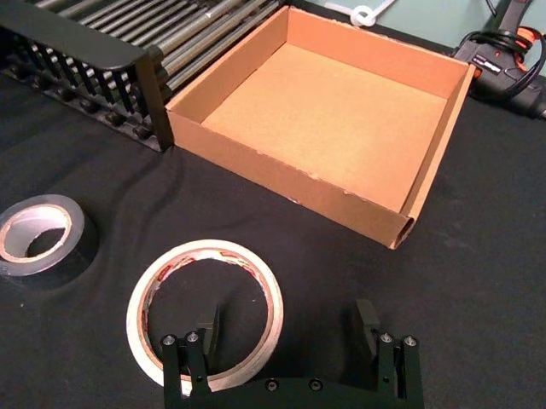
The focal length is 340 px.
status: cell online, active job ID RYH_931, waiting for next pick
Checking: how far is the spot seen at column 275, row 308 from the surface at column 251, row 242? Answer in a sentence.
I get 2.1 inches.
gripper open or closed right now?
The gripper is open, with a wide gap between its two fingers.
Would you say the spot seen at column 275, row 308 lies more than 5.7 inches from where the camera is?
Yep
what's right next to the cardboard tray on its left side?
A black-framed rack of metal rollers is next to it on the left.
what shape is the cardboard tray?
It's a shallow, open-topped rectangular box.
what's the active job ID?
The active job ID is RYH_931.
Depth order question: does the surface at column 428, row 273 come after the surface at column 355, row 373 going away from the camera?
Yep
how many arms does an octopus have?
An octopus has eight arms.
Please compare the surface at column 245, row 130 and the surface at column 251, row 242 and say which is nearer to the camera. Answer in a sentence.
The closer one is the surface at column 251, row 242.
